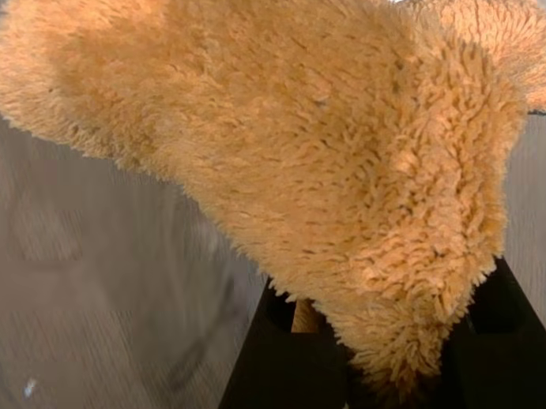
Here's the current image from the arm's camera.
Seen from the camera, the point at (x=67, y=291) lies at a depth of 42 cm.
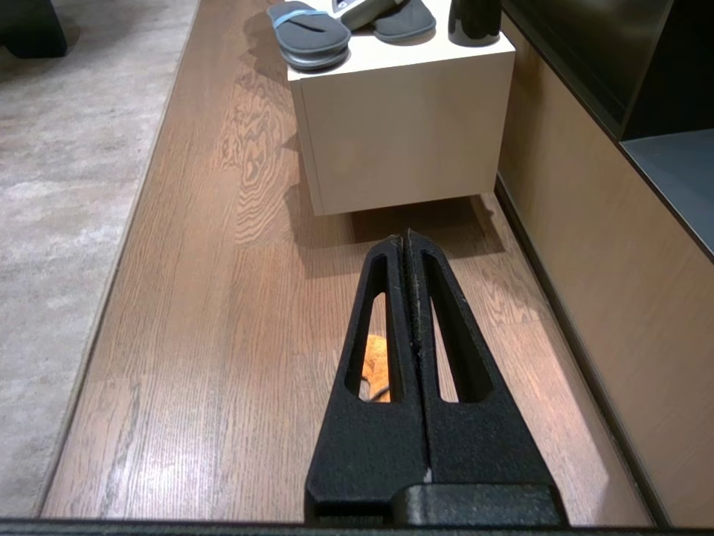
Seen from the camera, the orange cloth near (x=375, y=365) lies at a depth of 81 cm.
